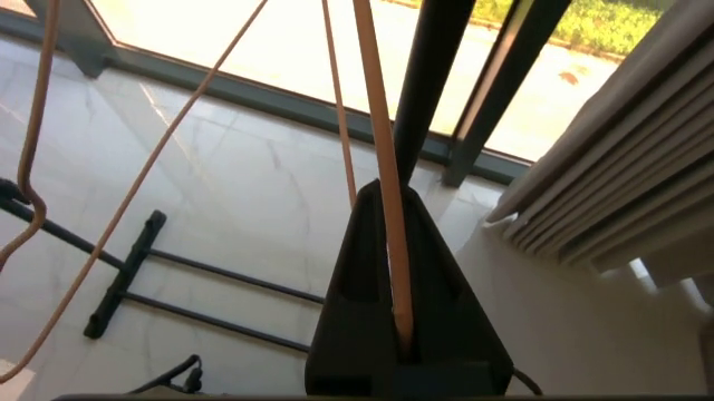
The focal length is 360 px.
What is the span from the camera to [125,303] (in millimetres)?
1004

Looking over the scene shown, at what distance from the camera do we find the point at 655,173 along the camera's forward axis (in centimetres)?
72.3

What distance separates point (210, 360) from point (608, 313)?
1180 mm

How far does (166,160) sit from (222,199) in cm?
23.6

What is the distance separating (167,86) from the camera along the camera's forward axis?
4.043 feet

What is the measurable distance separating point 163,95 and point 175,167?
0.920 feet

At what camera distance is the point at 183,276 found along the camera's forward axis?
103.7 centimetres

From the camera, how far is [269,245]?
1079 mm

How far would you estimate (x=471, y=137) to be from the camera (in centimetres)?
96.2

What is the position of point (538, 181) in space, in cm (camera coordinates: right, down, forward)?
(46.4, -4.7, 91.4)

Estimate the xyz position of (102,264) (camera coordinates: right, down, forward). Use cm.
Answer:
(-74.3, 19.2, 103.8)

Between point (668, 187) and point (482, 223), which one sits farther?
point (482, 223)

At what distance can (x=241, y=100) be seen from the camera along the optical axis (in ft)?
3.98

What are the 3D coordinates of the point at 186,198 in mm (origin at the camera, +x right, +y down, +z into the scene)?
(-525, -1, 1111)

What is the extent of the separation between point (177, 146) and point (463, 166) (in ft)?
2.99

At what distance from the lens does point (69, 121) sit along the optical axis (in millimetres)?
1143

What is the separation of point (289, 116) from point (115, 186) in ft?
1.92

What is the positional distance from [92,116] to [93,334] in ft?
2.25

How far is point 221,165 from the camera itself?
1153 millimetres

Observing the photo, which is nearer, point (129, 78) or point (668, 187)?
point (668, 187)
